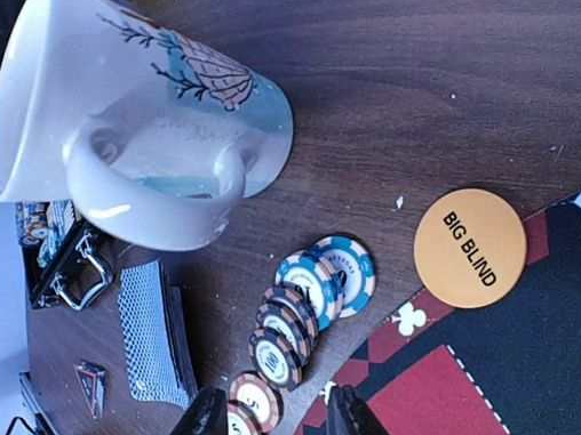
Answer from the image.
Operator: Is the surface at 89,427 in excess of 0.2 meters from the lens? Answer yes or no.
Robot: yes
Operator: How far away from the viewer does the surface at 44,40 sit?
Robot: 0.093 meters
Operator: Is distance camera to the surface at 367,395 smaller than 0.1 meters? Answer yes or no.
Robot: no
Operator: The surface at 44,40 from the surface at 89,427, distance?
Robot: 0.459 meters
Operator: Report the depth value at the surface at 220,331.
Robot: 0.240 meters
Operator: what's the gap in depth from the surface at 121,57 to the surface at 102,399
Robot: 0.236 meters
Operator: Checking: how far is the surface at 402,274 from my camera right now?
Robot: 0.170 meters
